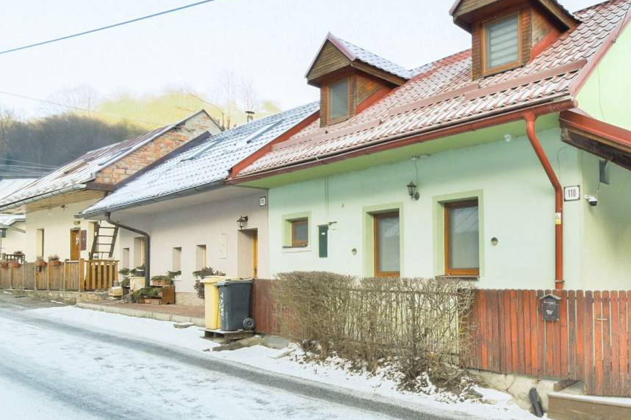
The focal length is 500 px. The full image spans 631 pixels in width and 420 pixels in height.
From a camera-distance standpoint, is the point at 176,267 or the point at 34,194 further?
the point at 34,194

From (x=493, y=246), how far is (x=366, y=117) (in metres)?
4.34

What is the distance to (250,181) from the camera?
11097 millimetres

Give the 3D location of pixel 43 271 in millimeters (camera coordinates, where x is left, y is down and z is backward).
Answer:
(10319, 2370, -20023)

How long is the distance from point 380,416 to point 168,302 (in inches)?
445

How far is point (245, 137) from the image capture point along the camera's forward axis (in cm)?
1567

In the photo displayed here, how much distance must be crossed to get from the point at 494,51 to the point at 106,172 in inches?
589

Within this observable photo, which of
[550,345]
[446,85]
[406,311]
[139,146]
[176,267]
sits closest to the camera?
[550,345]

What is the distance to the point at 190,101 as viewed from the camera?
46.1 metres

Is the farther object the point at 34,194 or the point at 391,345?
the point at 34,194

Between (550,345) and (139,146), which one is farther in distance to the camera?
(139,146)

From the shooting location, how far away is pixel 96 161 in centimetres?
2369

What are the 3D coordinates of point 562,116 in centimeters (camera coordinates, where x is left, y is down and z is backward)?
(-314, -118, -614)

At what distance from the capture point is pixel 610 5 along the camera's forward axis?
8.88m

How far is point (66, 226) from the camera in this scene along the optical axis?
22.4 meters

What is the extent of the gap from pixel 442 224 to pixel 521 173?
5.41 feet

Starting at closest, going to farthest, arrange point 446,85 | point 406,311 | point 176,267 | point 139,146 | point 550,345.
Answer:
point 550,345 < point 406,311 < point 446,85 < point 176,267 < point 139,146

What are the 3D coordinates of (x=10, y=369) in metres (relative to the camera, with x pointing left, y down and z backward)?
(4.60, 2.43, -7.93)

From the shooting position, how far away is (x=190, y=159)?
17323 mm

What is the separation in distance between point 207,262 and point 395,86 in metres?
6.98

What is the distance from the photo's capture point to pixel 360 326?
280 inches

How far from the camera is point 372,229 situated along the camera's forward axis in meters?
9.31

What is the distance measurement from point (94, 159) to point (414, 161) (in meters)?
20.7
